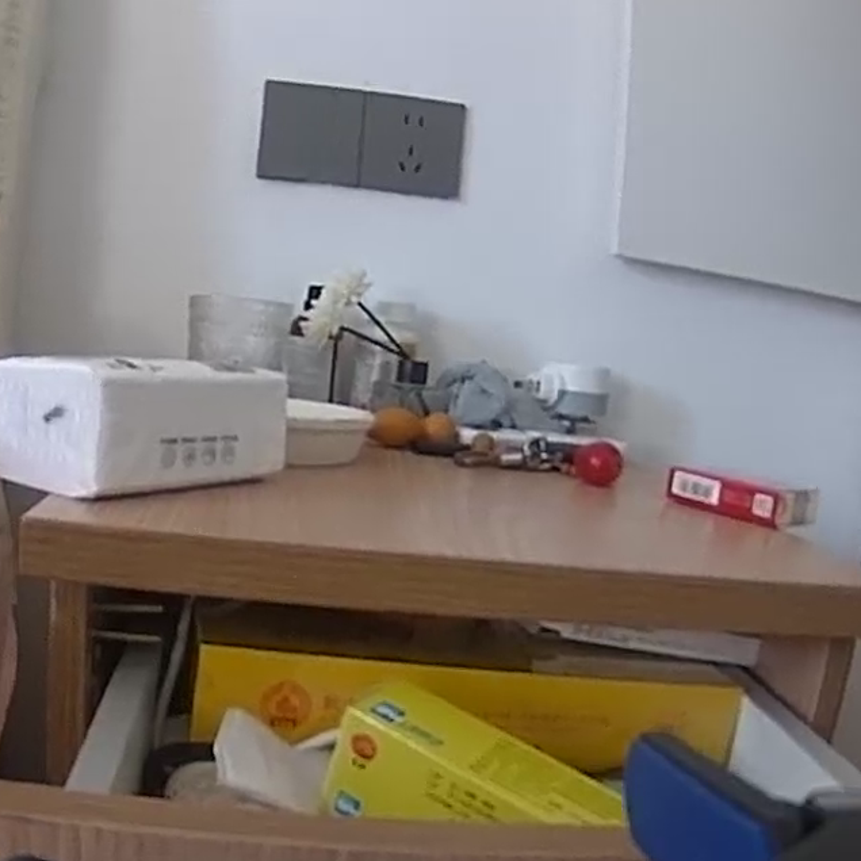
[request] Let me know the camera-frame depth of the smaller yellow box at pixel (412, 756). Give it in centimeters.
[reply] That's 36.2 cm.
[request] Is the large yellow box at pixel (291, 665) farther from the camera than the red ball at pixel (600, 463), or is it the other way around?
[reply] That would be the red ball.
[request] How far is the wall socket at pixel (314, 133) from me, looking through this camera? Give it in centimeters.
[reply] About 79.7 cm.
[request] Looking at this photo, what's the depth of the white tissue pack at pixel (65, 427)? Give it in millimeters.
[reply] 429 mm from the camera.
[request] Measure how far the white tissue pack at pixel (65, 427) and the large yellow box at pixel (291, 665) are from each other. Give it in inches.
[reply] About 5.6 in.
